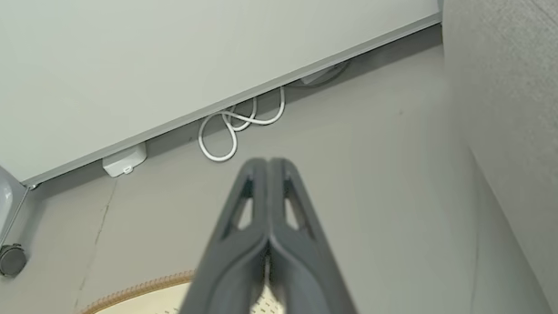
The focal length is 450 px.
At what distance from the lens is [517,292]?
501 millimetres

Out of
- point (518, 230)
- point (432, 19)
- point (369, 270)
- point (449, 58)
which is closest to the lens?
point (518, 230)

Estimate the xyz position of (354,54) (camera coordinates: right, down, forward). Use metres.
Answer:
(0.135, -0.187, 0.807)

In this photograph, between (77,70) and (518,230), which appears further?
(77,70)

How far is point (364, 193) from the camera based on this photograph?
676 mm

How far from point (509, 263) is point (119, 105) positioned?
69.1 centimetres

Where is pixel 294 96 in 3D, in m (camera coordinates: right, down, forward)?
(0.029, -0.123, 0.900)

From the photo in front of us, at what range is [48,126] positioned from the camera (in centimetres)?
85.7

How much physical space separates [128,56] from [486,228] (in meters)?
0.625

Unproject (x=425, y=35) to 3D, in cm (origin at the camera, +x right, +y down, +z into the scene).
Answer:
(28.5, -23.9, 86.8)

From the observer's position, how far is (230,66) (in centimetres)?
80.2

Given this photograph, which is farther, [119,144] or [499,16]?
[119,144]

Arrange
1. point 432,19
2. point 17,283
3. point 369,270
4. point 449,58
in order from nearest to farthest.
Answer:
point 449,58
point 369,270
point 432,19
point 17,283

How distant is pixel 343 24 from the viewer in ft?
2.505

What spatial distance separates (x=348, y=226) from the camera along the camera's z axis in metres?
0.648

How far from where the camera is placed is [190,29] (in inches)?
29.30

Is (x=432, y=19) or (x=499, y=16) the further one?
(x=432, y=19)

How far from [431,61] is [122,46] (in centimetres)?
55.0

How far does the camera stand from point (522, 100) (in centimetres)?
30.4

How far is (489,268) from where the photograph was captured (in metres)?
0.533

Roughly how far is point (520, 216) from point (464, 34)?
0.164 meters

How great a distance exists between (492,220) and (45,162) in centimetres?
84.2

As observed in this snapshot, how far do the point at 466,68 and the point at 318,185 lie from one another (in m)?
0.352
